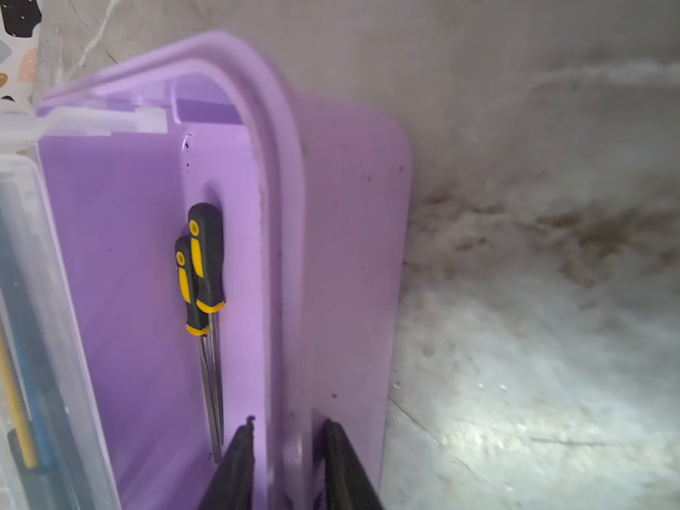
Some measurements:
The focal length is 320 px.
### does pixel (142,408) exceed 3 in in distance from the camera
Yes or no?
yes

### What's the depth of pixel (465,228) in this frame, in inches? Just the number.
4.3

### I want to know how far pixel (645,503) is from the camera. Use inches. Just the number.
4.0

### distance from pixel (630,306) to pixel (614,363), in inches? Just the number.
0.6

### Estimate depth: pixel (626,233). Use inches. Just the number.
3.6

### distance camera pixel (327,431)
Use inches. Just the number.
3.5

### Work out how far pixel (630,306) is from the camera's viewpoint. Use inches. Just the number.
3.7

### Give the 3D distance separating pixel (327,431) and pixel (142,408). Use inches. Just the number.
5.1

